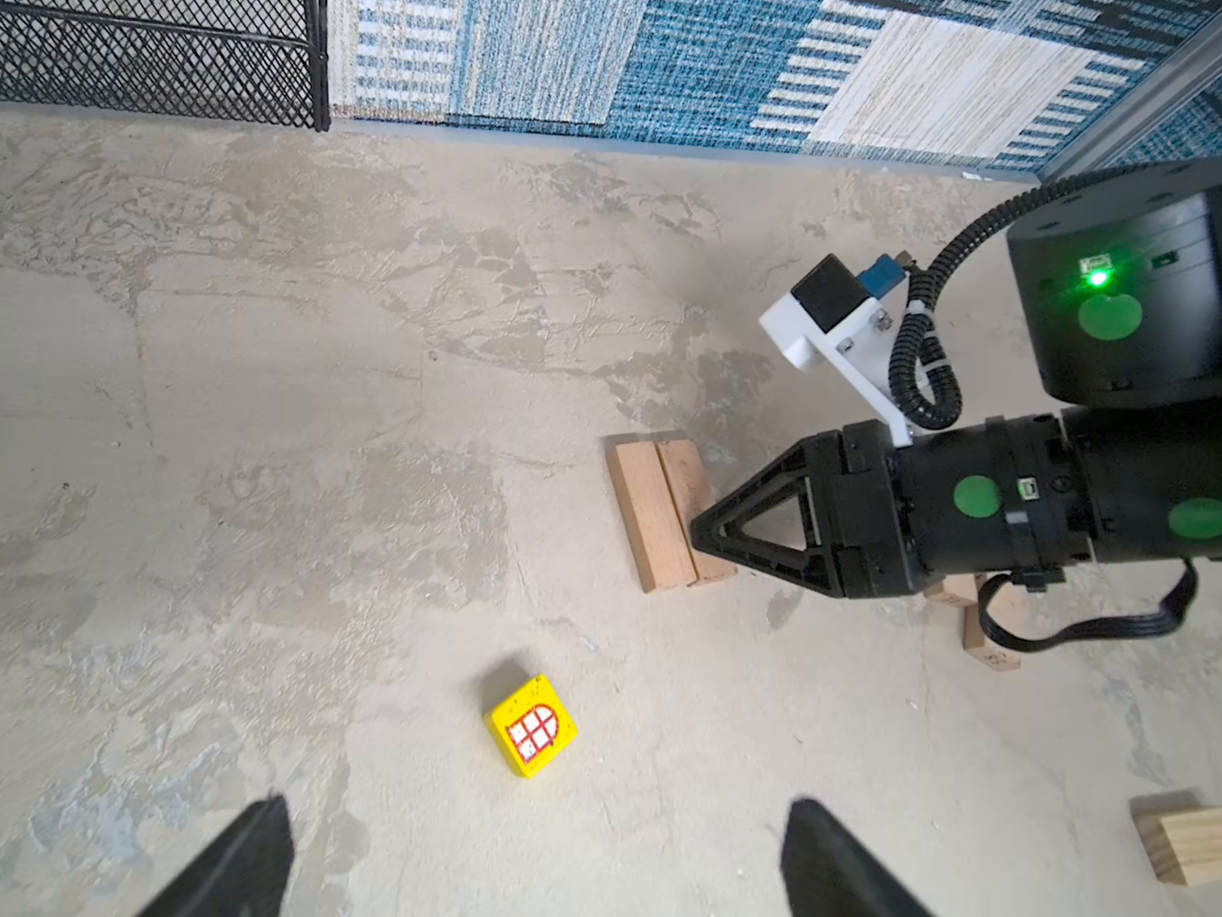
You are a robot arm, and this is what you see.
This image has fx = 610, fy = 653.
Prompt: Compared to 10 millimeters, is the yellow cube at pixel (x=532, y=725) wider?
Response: Yes.

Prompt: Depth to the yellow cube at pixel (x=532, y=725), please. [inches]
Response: 10.2 inches.

